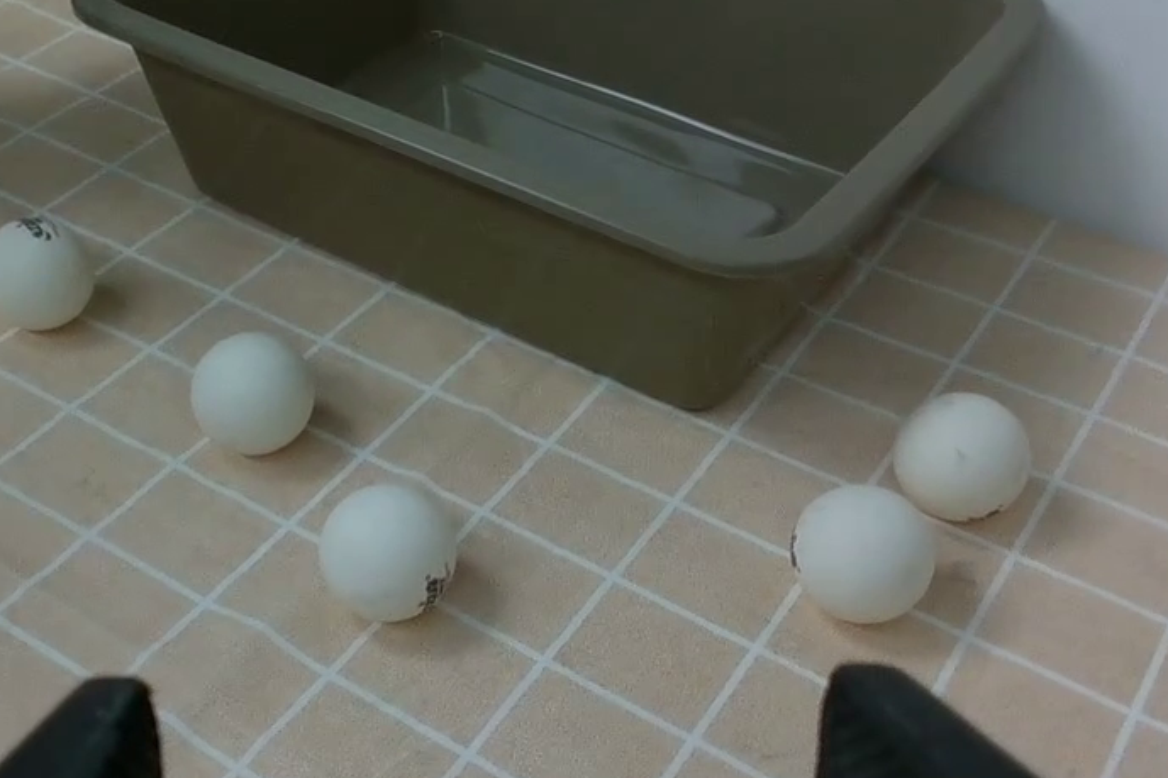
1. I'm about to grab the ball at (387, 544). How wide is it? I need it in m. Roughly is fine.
0.04 m or so.
